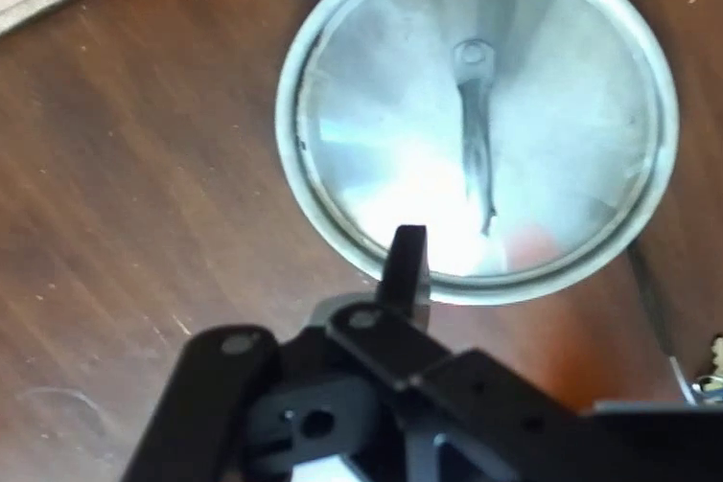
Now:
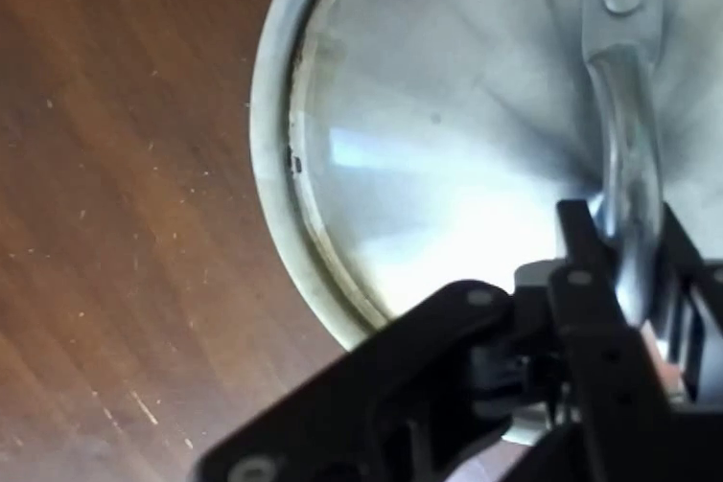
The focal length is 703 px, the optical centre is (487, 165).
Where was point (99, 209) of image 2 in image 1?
[145, 196]
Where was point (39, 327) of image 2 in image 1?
[107, 276]
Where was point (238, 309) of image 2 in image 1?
[238, 253]
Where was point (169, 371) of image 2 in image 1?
[195, 297]
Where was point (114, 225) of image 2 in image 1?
[155, 206]
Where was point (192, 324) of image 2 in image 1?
[209, 265]
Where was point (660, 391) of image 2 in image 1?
on the gripper
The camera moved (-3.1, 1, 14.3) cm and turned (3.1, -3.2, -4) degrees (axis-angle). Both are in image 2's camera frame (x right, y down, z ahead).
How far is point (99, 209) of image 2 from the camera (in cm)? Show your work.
In image 1: (145, 196)
Lens distortion: small
Corrected for the turn = (145, 196) rotated by (-3.1, 3.2, 4) degrees = (189, 211)
Shift in x = 189 - 99 = 90 px
Pixels from centre = 189 - 487 = -298 px
Depth = (focal length × move right - pixels from centre × move ahead) / shift = (703 × (-3.1) - (-298) × 14.3) / 90 = (-2179.3 - (-4261.4)) / 90 = 2082.1 / 90 = 23.1 cm
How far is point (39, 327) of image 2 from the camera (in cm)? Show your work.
In image 1: (107, 276)
Lens distortion: small
Corrected for the turn = (107, 276) rotated by (-3.1, 3.2, 4) degrees = (145, 287)
Shift in x = 145 - 39 = 106 px
Pixels from centre = 145 - 487 = -342 px
Depth = (focal length × move right - pixels from centre × move ahead) / shift = (703 × (-3.1) - (-342) × 14.3) / 106 = (-2179.3 - (-4890.6)) / 106 = 2711.3 / 106 = 25.6 cm
